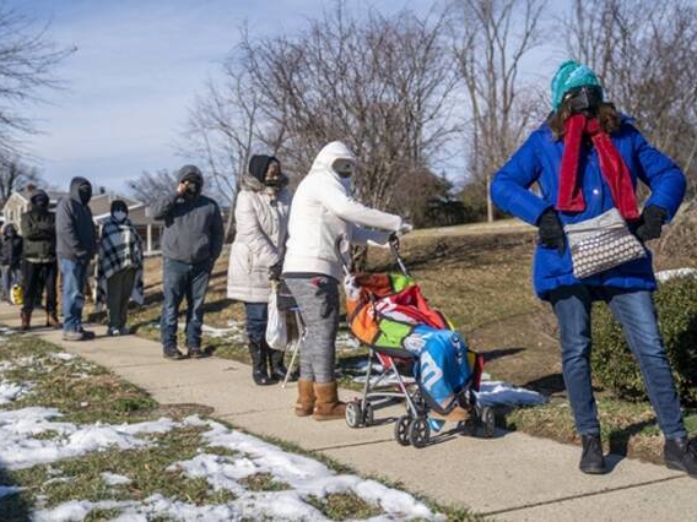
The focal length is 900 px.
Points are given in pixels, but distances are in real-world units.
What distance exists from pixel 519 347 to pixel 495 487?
5.36m

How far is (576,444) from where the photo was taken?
4.92 metres

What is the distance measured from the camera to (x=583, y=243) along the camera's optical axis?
4183 mm

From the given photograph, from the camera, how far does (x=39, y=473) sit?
4.49m

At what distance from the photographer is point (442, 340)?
506 centimetres

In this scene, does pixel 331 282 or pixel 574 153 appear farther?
pixel 331 282

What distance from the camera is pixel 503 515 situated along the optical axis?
3.79m

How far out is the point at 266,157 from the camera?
7.19 metres

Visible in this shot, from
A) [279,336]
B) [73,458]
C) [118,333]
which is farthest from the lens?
[118,333]

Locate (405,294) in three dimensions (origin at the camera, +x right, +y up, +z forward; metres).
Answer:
(0.36, -0.21, 5.63)

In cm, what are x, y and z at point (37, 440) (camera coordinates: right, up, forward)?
(-180, -104, 523)

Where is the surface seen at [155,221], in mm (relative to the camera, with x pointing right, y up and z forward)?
(-1983, 409, 9260)

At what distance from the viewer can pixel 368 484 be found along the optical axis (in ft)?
13.6

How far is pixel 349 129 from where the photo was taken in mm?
12281

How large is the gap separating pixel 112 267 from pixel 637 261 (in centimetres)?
806

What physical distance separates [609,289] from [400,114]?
8308 mm

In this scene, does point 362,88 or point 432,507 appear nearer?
point 432,507

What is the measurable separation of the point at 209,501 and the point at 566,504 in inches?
61.5

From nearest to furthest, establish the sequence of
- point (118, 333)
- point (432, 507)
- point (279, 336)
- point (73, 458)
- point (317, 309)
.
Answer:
point (432, 507) → point (73, 458) → point (317, 309) → point (279, 336) → point (118, 333)

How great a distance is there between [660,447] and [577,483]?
61 centimetres

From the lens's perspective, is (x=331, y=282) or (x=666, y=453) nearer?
(x=666, y=453)

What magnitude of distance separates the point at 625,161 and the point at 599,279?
60cm

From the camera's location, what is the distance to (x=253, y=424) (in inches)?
228
